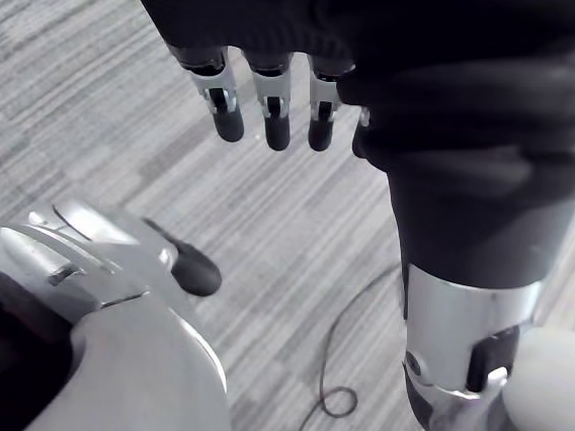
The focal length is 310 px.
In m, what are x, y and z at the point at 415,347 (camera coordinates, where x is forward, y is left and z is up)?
(0.080, -0.035, -0.036)

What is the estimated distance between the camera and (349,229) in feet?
2.304

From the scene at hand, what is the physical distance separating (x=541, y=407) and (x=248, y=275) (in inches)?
31.73

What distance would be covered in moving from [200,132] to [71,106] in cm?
22.5

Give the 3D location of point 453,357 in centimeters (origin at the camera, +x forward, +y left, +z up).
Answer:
(7.2, -4.1, -3.5)

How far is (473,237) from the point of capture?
0.183ft

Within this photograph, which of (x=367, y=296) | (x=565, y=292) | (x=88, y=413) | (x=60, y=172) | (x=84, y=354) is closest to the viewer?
(x=88, y=413)

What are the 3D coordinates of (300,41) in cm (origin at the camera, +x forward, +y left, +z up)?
(6.6, -0.3, 3.8)

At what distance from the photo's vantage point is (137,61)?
58.8cm

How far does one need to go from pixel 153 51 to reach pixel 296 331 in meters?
0.642

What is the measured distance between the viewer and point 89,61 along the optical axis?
56.9cm

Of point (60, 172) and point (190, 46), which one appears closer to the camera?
point (190, 46)

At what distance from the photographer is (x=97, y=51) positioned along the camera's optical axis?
1.878 feet

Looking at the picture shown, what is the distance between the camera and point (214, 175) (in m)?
0.625

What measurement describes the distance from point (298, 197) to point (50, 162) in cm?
46.3

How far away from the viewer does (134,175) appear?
586 millimetres

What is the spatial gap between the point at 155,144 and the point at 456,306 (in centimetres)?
62.6

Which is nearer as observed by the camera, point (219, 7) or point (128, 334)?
point (219, 7)

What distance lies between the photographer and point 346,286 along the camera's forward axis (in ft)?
2.290

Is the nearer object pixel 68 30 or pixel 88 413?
pixel 88 413

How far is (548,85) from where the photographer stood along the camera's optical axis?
0.133ft

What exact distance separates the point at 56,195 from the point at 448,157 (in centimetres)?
66.8

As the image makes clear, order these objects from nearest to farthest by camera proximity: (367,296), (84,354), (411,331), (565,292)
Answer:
(411,331), (84,354), (367,296), (565,292)
